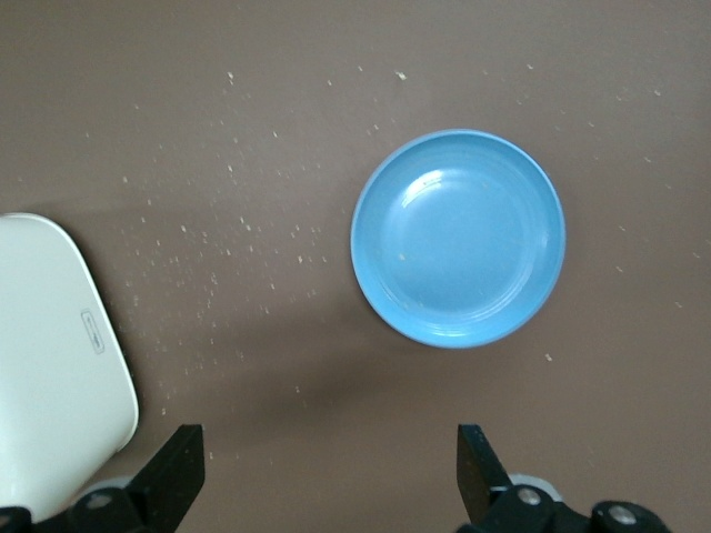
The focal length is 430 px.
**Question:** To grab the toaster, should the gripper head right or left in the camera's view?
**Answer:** Left

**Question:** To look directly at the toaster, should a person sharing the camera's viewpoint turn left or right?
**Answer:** Left

